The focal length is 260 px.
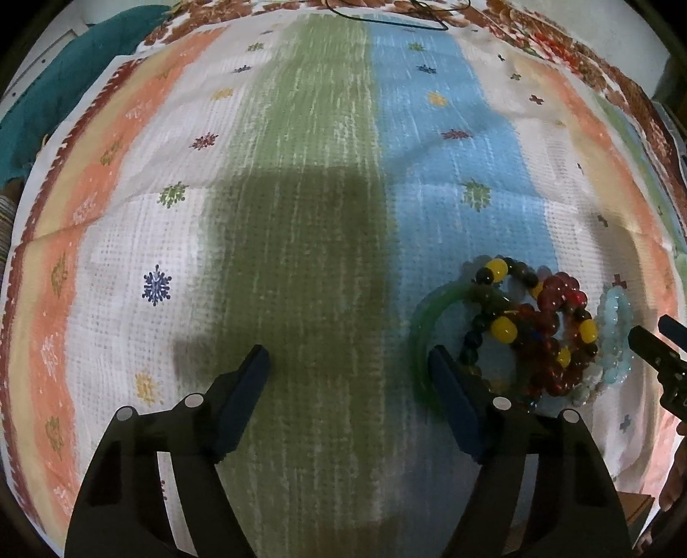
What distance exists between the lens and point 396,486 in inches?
3.77

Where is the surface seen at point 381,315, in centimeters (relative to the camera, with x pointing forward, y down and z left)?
(12.3, 1.5, -1.5)

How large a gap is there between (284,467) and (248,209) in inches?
5.28

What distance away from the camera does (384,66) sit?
19.0 cm

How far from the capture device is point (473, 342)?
117 mm

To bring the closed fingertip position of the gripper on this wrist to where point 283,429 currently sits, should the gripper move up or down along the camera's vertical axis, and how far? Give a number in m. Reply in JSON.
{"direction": "down", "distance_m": 0.031}

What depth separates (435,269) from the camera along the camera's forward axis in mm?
130

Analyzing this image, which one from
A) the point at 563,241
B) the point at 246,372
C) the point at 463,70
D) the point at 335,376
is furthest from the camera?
the point at 463,70

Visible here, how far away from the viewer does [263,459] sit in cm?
9.7

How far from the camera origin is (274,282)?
125 millimetres

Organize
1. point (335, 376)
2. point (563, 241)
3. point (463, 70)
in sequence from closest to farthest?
1. point (335, 376)
2. point (563, 241)
3. point (463, 70)

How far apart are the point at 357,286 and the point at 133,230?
0.148 m

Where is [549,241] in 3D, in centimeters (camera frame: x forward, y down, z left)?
(13.7, -2.8, -13.4)

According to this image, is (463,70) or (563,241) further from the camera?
(463,70)

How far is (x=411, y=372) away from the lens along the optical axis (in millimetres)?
115

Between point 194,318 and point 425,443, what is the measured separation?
0.128 m

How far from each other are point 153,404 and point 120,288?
7.3 centimetres

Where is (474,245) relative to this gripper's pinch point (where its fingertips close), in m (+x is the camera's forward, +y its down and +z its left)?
(0.005, -0.056, -0.071)

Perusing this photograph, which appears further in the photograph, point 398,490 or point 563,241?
point 563,241

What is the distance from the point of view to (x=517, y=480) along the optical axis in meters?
0.040

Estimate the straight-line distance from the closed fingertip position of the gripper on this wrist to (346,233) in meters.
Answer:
0.061

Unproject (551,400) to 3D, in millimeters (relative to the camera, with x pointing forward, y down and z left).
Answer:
(109, 69, -119)

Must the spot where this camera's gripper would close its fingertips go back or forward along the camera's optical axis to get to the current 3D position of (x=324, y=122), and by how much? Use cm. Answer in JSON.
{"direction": "forward", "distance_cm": 3.0}

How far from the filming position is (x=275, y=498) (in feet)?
0.294

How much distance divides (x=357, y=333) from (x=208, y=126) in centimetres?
18.9

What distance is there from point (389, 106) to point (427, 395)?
0.198 m
